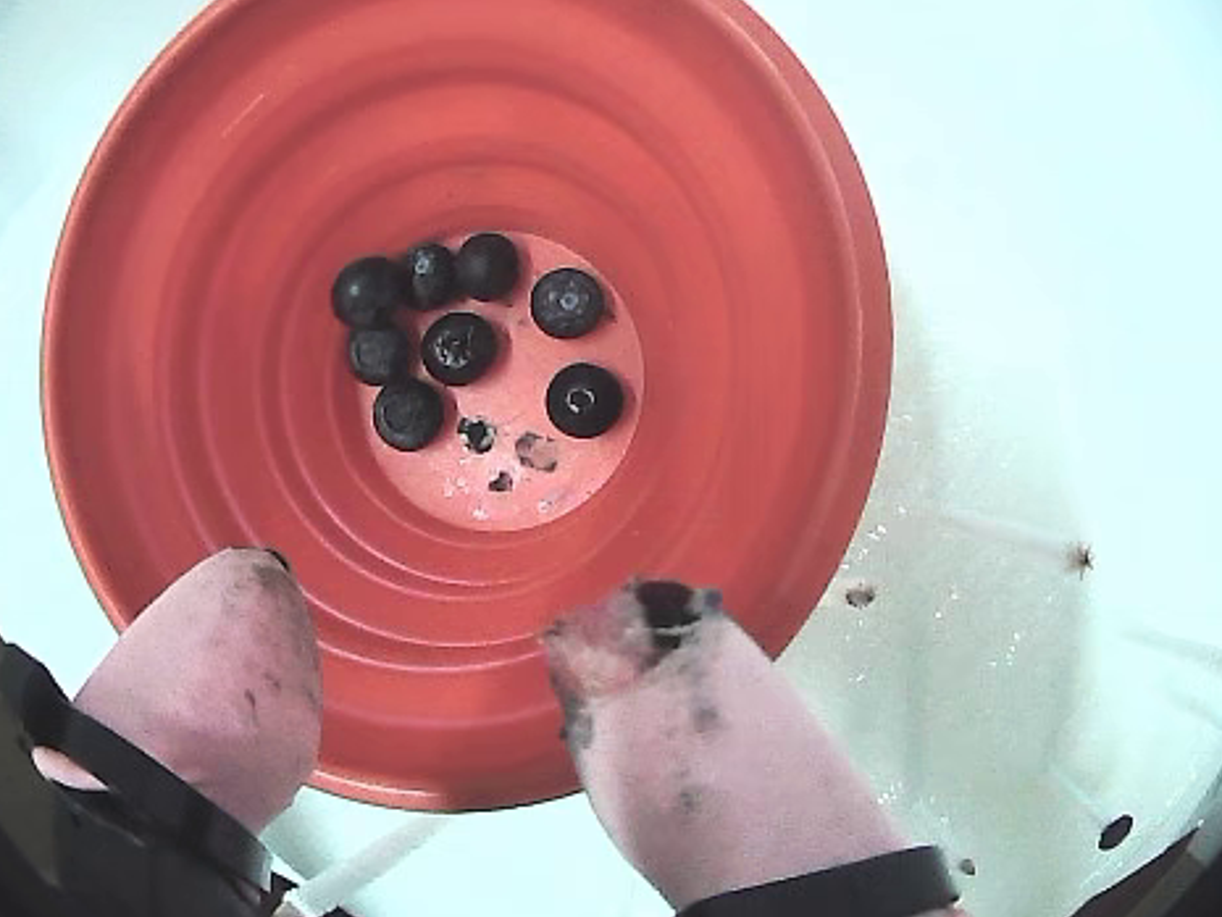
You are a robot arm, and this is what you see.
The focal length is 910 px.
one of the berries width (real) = 1.8 cm.
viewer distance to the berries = 21.2 cm.
